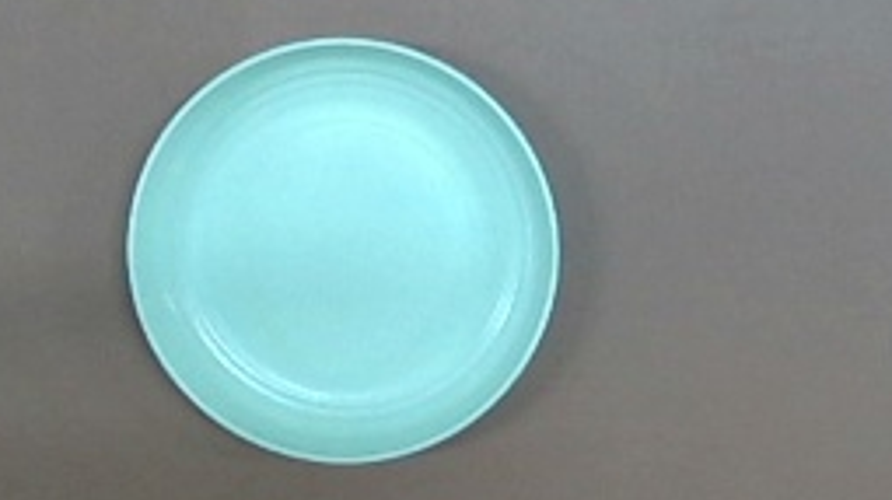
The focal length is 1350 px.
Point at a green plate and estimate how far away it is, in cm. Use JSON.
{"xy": [344, 250], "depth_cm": 63.7}
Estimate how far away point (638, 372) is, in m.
0.657
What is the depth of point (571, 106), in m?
0.639
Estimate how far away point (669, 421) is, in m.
0.661
